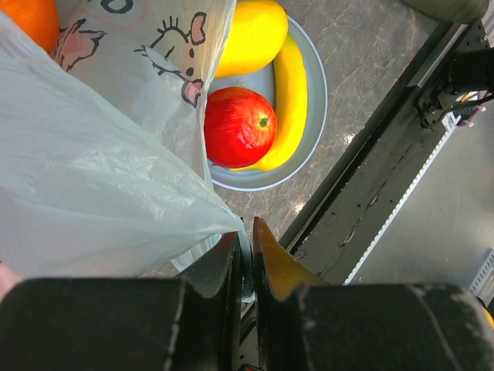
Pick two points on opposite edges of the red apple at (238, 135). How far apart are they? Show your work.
Real span ≈ 7.4 cm
Edges: (236, 167), (243, 88)
Span in the image = √((243 − 236)² + (167 − 88)²) = 79 px
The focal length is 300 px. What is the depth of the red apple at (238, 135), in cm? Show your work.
Depth = focal length × real span ÷ span in the image = 300 × 7.4 ÷ 79 = 28.1 cm
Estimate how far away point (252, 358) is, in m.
0.414
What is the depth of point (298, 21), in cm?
36.4
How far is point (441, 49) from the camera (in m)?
0.488
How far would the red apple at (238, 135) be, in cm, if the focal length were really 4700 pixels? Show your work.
Depth = focal length × real span ÷ span in the image = 4700 × 7.4 ÷ 79 = 440.3 cm
